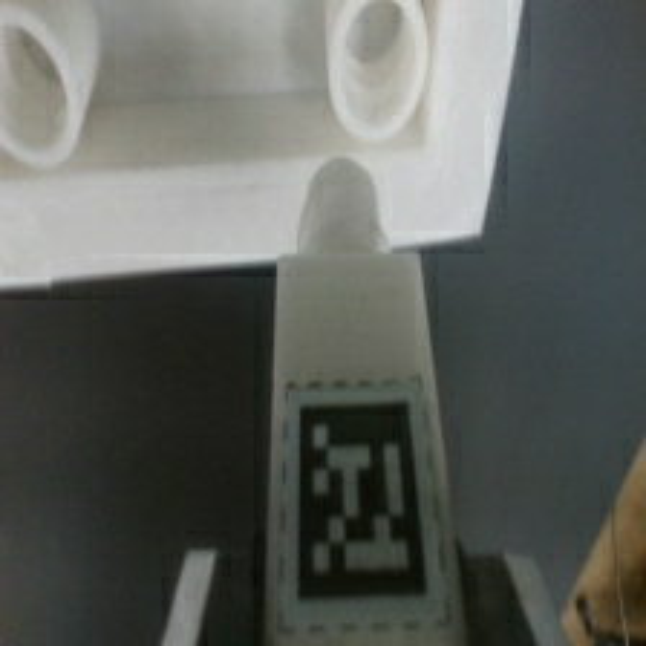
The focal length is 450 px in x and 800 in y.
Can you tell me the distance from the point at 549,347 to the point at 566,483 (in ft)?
0.298

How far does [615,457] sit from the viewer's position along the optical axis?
311 mm

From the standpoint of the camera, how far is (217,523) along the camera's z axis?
305 mm

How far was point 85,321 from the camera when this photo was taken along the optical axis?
0.224m

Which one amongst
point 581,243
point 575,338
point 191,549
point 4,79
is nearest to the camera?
point 4,79

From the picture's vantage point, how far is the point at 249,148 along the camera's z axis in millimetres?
165

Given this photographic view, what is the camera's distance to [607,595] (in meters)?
1.490

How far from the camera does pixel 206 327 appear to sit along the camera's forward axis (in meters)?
0.232

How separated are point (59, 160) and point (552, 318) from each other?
23.6 cm

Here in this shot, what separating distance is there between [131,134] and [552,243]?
0.195 metres

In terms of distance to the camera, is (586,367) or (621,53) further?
(586,367)

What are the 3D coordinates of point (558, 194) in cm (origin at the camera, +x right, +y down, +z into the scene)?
(10.9, -3.3, 21.6)

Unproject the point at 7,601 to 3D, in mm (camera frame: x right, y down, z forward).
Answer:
(-230, 115, 326)

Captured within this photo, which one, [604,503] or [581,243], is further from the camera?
[604,503]

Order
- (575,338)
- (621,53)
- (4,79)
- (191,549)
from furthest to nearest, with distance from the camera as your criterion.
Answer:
(191,549)
(575,338)
(621,53)
(4,79)

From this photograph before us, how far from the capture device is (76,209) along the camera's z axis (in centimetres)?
16.5

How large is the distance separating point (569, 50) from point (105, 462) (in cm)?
26.7

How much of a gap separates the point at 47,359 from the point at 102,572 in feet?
0.410

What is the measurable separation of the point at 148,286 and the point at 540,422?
0.235 metres

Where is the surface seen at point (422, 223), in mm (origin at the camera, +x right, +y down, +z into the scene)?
(38, -21, 180)

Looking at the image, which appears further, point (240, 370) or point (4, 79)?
point (240, 370)

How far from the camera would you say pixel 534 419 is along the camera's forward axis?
0.939 ft

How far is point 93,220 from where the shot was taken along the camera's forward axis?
0.549 feet
